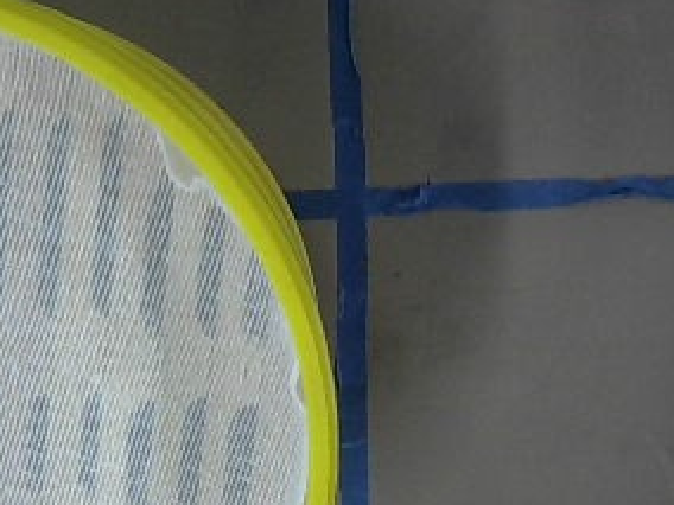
The camera is separated from the spot at pixel (300, 356) by 10.4 inches.
The camera is separated from the spot at pixel (297, 119) by 14.2 inches.
The camera is separated from the spot at pixel (214, 295) by 11.3 inches.
The camera is separated from the spot at pixel (32, 373) by 11.4 inches.
The camera is separated from the spot at pixel (646, 491) by 15.4 inches.
The camera is separated from the spot at pixel (326, 321) by 14.7 inches.
From where the picture was taken, the spot at pixel (404, 245) is about 14.6 inches away.
